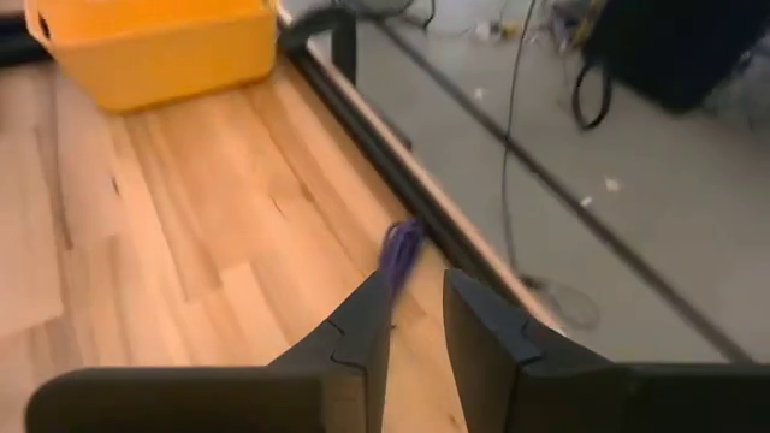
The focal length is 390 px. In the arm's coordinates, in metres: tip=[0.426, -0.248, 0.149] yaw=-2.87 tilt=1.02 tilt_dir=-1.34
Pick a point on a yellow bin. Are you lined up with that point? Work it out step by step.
Yellow bin: at (148, 52)
Going straight down, the gripper lands at: (380, 410)
Offset right in the image: about -0.204 m
Offset up in the image: about 0.262 m
Image right, in the arm's axes = (cos(yaw), sin(yaw)) = (cos(-2.87), sin(-2.87)) = (-0.963, -0.268)
Image up, in the arm's axes = (-sin(yaw), cos(yaw)) = (0.268, -0.963)
Move = offset right * image right + offset up * image up = -0.204 * (-0.963, -0.268) + 0.262 * (0.268, -0.963) = (0.267, -0.198) m
Target = tip + move = (0.426, -0.248) + (0.267, -0.198) = (0.693, -0.446) m
Distance to move = sqrt(0.267^2 + (-0.198)^2) = 0.332 m
Lined up (within 0.02 m)? 0.332 >= 0.02, so no
